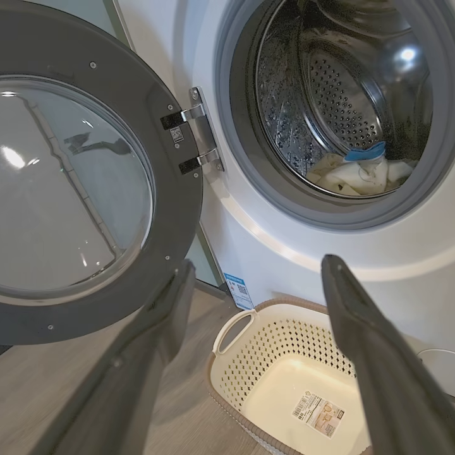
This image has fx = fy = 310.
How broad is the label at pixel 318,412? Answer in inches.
about 2.0 in

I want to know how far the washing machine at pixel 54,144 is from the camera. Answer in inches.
about 15.8 in

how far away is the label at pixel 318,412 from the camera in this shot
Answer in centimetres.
about 53.7 cm

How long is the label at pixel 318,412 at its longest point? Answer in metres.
about 0.078 m

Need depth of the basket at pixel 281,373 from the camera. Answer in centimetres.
about 62.1 cm

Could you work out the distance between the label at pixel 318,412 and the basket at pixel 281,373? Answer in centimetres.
about 10.7 cm

